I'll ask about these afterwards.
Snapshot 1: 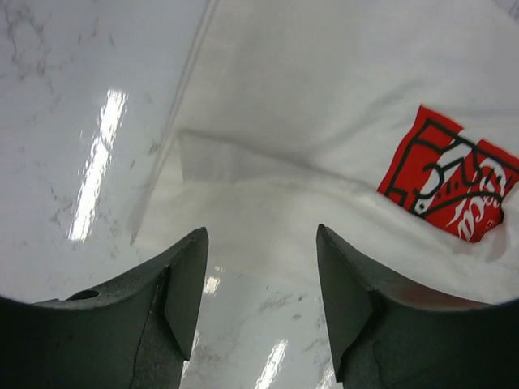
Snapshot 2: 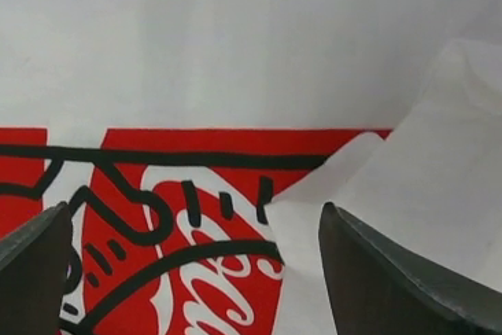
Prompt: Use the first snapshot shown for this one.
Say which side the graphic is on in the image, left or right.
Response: right

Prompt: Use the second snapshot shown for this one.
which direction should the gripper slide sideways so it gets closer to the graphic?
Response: left

